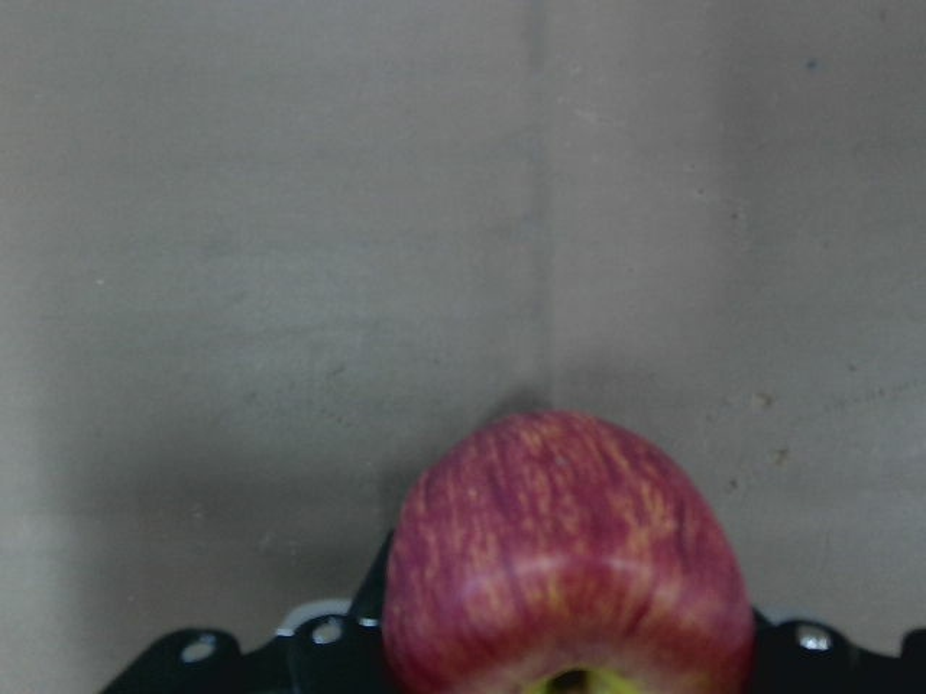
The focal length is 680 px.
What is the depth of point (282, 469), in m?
0.158
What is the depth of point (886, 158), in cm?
14.7
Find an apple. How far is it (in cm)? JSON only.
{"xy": [565, 563], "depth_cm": 9.9}
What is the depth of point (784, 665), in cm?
10.2
